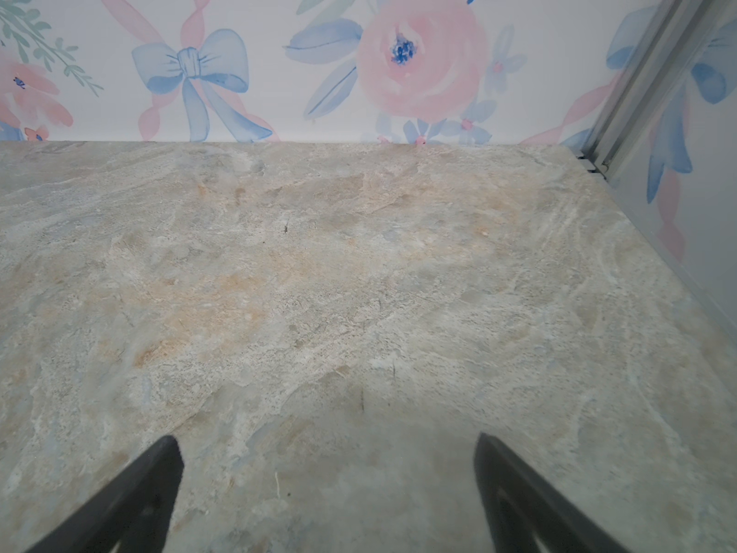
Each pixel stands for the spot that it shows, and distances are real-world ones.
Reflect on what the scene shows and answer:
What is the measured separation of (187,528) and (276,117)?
405 millimetres

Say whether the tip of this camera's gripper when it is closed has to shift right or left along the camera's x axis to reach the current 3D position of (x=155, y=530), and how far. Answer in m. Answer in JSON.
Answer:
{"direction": "left", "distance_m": 0.042}

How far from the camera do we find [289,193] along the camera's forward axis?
31.6 centimetres

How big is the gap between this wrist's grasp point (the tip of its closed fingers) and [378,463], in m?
0.085

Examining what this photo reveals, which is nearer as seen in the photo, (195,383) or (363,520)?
(363,520)

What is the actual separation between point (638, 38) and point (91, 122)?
664 millimetres

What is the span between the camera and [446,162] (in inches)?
14.39

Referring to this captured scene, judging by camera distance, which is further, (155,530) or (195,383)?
(195,383)

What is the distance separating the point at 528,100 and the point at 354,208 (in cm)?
26.0

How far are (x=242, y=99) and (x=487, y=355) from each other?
391 mm

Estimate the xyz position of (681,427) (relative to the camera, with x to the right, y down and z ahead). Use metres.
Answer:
(0.169, 0.077, 0.194)

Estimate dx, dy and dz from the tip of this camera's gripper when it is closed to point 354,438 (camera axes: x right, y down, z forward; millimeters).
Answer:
(5, 33, 79)

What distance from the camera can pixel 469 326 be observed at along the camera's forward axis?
0.226 metres

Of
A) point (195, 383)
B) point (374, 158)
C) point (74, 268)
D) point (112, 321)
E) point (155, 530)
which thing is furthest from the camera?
point (374, 158)

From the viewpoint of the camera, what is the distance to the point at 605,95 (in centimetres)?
39.9

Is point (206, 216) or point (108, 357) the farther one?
point (206, 216)

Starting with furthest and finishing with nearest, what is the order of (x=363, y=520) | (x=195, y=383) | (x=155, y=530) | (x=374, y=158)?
1. (x=374, y=158)
2. (x=195, y=383)
3. (x=363, y=520)
4. (x=155, y=530)

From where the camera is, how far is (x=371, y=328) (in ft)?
0.716

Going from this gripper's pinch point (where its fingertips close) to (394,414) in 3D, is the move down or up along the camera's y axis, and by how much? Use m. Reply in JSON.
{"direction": "down", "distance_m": 0.024}

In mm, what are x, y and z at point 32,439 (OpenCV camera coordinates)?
(-192, 88, 152)

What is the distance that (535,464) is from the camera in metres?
0.173

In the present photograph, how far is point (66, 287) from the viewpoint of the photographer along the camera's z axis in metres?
0.220

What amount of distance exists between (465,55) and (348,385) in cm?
36.1

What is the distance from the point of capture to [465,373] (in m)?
0.203

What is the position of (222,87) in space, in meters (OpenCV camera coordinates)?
(-0.186, -0.223, 0.369)

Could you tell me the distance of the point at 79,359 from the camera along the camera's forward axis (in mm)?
184

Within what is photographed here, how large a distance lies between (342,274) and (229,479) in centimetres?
14.7
